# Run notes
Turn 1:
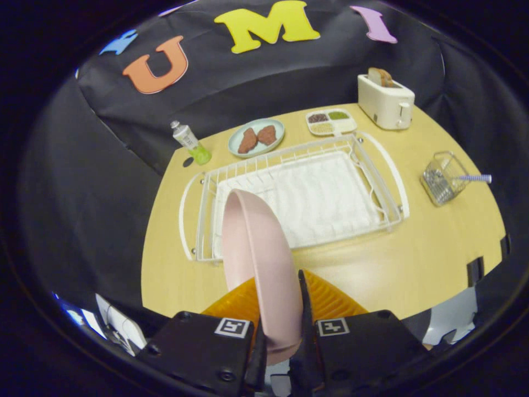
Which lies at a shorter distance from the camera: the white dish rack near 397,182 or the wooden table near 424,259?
the wooden table
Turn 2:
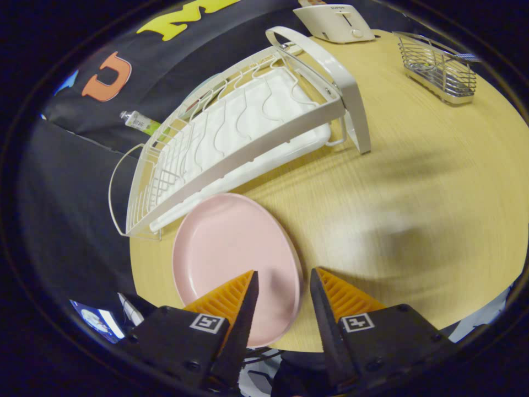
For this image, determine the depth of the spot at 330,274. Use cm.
11.4 centimetres
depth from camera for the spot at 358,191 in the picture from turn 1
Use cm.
35.8 centimetres
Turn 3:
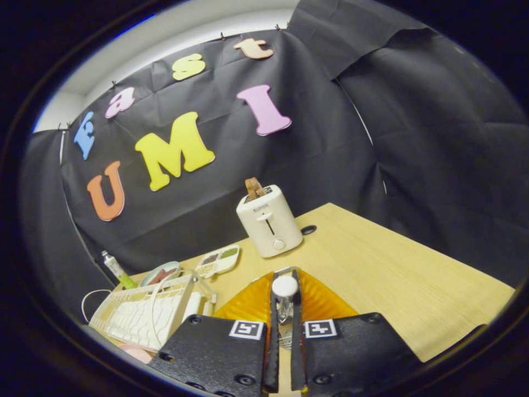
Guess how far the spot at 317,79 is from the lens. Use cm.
69.2 centimetres
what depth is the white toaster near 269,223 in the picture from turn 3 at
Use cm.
39.5 centimetres
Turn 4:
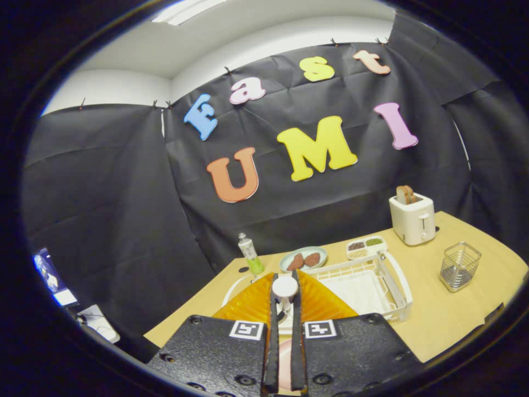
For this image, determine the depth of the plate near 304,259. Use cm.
68.2 centimetres
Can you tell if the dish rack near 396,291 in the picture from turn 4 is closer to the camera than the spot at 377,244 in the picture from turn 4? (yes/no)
yes
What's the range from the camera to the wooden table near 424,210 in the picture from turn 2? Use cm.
9.6 centimetres
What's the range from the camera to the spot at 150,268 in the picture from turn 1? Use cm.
47.0 centimetres
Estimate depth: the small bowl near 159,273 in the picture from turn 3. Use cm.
54.9 centimetres
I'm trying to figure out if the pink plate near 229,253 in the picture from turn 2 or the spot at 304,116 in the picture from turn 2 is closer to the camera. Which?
the spot at 304,116 in the picture from turn 2
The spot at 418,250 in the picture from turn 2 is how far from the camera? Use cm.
9.0 centimetres
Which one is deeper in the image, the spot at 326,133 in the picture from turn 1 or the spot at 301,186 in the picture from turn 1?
the spot at 326,133 in the picture from turn 1
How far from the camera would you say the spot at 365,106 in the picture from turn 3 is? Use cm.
61.6 centimetres
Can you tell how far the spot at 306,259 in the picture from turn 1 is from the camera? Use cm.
32.0 centimetres
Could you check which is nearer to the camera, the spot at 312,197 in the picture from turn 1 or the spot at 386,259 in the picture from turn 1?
the spot at 386,259 in the picture from turn 1
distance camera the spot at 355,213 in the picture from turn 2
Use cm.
13.2 centimetres
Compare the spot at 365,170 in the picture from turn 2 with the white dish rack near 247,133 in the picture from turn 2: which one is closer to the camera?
the spot at 365,170 in the picture from turn 2
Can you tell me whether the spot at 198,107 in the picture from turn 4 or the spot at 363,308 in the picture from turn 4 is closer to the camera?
the spot at 363,308 in the picture from turn 4
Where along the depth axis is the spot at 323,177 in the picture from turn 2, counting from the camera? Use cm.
16.0 centimetres
